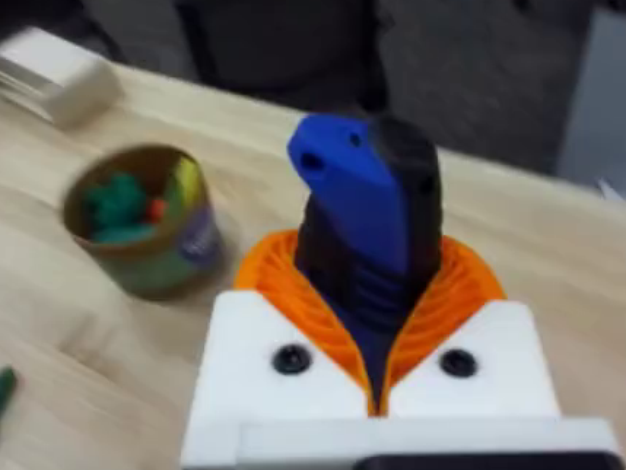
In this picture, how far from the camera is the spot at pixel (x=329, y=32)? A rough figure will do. Approximately 48 inches.
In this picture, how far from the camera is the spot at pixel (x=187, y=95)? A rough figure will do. Approximately 32 inches.
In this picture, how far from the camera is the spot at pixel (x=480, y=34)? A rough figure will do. Approximately 104 inches.
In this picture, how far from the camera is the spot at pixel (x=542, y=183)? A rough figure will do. Approximately 24 inches.
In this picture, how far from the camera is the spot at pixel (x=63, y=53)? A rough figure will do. Approximately 33 inches.
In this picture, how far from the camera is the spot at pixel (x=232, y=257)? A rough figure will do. Approximately 23 inches.
